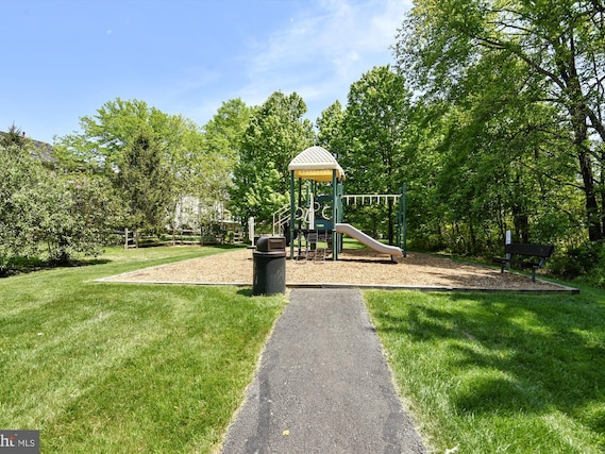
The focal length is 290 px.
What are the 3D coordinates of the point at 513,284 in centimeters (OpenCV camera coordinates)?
(528, 144, 713)

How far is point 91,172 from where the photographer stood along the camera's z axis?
29.1 meters

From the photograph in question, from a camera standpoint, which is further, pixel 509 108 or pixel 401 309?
pixel 509 108

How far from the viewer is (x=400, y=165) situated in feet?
60.8

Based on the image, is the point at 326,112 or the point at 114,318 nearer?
the point at 114,318

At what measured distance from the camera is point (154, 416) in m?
2.59

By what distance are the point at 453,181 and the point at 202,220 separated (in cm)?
1837

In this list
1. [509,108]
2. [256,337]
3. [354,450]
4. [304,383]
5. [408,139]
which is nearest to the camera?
[354,450]

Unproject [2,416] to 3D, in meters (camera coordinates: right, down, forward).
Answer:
(-2.71, 1.71, 2.63)

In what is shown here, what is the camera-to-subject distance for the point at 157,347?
393 cm

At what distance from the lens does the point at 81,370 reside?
134 inches

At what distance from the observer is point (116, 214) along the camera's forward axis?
587 inches

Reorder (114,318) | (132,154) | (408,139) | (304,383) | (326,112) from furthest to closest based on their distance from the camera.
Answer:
(326,112) → (132,154) → (408,139) → (114,318) → (304,383)

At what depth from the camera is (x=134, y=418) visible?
102 inches

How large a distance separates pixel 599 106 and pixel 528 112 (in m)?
2.01

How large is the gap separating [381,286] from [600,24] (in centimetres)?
1216

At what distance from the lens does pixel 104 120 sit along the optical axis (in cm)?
3040

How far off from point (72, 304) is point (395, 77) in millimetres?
20345

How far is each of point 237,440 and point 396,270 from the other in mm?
7845

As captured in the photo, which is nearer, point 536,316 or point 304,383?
point 304,383

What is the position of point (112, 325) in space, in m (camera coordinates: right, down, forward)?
(-3.11, 1.62, 4.73)

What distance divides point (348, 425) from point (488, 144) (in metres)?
14.3

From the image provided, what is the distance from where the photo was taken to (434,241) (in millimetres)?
18870
